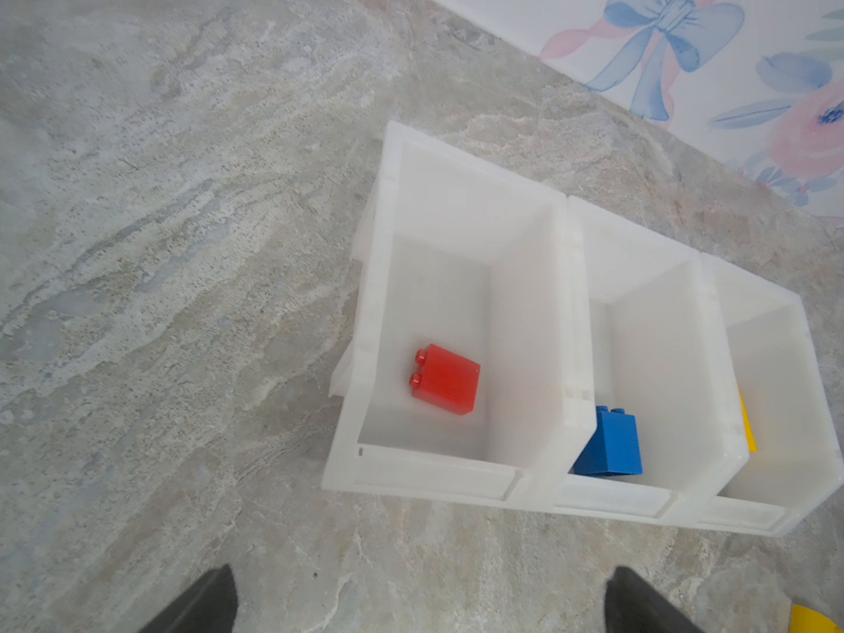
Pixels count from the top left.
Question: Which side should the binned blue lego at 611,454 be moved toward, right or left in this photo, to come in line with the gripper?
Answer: left

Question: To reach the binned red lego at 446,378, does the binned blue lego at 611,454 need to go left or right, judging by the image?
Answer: left

